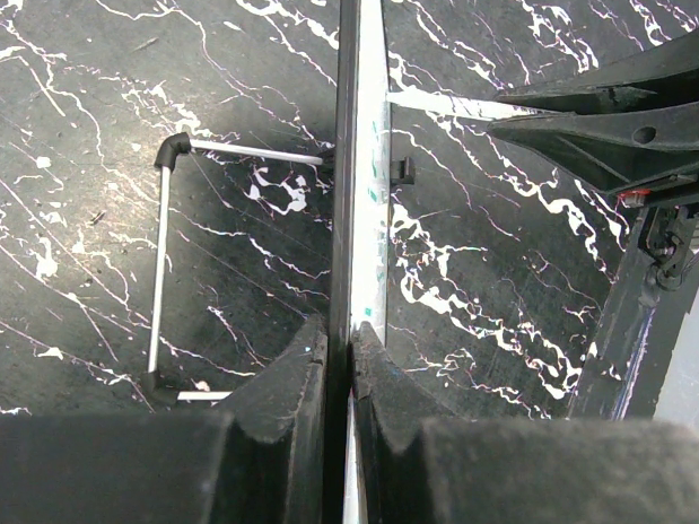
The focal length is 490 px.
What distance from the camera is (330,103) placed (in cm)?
34.4

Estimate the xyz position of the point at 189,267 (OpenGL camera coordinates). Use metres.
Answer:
(-0.097, -0.003, -0.293)

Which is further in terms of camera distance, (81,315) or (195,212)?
(195,212)

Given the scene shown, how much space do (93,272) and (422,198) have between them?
233mm

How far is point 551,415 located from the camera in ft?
1.419

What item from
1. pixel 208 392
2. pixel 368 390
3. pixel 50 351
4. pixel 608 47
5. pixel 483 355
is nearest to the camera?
pixel 368 390

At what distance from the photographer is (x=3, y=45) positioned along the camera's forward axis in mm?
255

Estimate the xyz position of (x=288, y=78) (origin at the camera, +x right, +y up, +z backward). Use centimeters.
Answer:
(-4.1, 12.3, -33.0)

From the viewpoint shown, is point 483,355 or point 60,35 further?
point 483,355

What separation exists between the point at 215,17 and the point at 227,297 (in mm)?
177

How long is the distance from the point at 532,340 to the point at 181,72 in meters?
0.345

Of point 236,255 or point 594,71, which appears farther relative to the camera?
point 236,255

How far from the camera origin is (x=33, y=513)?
29mm

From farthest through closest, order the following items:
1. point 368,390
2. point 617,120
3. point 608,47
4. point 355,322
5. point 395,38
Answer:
point 608,47 > point 395,38 > point 617,120 > point 355,322 > point 368,390

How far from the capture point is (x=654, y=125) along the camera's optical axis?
218 millimetres

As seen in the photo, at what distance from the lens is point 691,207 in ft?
1.750

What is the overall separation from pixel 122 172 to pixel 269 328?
12.8 centimetres

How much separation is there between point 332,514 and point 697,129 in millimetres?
208

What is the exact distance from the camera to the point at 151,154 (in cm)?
28.6

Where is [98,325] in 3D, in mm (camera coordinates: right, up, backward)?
(-140, -36, -269)

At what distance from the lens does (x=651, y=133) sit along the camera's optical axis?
222mm

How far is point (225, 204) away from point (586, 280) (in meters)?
0.346

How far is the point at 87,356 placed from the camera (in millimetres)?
265
